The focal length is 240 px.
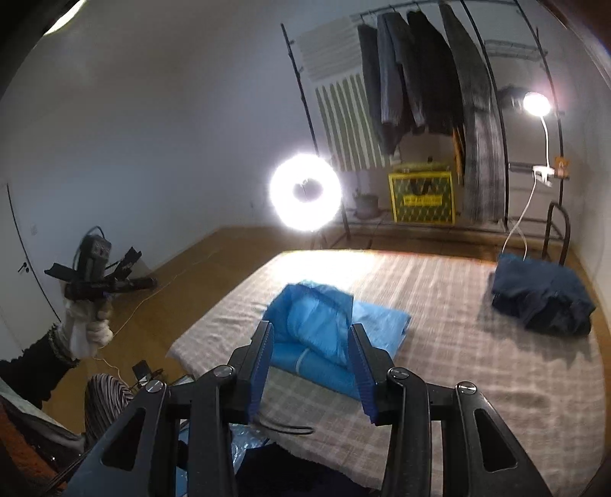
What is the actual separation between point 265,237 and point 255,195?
51.5 cm

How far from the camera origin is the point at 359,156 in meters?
1.197

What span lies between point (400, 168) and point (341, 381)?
109.7 cm

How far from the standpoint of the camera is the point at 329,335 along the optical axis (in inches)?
16.46

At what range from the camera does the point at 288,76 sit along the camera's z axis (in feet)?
4.209

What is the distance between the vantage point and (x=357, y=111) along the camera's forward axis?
1.040 meters

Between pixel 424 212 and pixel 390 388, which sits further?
pixel 424 212

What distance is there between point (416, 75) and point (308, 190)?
0.690 metres

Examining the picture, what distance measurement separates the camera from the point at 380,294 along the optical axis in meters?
0.615

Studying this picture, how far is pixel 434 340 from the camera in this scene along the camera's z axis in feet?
1.415

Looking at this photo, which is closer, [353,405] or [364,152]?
[353,405]

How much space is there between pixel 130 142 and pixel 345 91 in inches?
94.08

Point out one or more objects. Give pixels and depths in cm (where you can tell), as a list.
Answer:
- ring light [306, 193]
- black cable [283, 428]
- yellow crate [422, 199]: 105.4 cm
- folded dark blue garment [542, 298]
- lamp [537, 103]

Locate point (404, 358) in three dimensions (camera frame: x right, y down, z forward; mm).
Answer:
(195, 186, 419)

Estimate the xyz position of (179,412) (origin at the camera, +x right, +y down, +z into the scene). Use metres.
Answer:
(-0.047, 0.054, 0.065)

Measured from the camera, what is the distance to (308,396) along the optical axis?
40.1 cm

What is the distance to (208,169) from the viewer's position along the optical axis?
253.0 centimetres

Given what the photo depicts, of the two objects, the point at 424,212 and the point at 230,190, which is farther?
the point at 230,190
